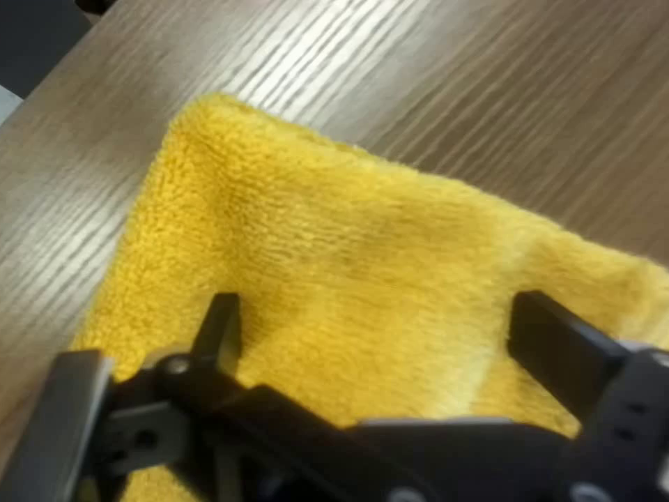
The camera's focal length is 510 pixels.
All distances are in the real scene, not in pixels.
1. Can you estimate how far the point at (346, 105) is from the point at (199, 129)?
My estimate is 5.0 centimetres.
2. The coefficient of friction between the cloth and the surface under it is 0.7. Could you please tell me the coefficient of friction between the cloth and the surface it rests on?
0.7
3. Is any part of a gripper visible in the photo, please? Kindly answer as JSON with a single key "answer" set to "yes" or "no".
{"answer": "yes"}
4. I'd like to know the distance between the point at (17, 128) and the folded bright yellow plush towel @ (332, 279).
roughly 11.3 centimetres
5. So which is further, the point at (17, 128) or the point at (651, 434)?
The point at (17, 128) is the more distant one.
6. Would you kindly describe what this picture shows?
A fuzzy yellow cloth lies on a brown wood-grain surface, with the dark fingers of a gripper reaching over it from the bottom of the view.
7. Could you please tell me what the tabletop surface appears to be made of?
Wood or wood-look laminate
